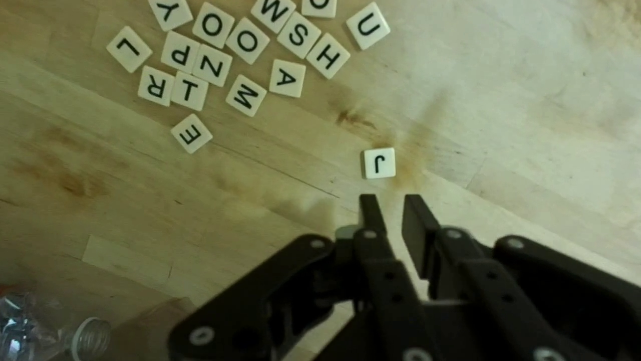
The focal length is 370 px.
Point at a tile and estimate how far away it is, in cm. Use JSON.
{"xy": [127, 48], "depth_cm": 20.9}
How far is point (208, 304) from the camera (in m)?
0.093
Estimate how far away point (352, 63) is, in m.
0.214
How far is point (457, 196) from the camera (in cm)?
24.0
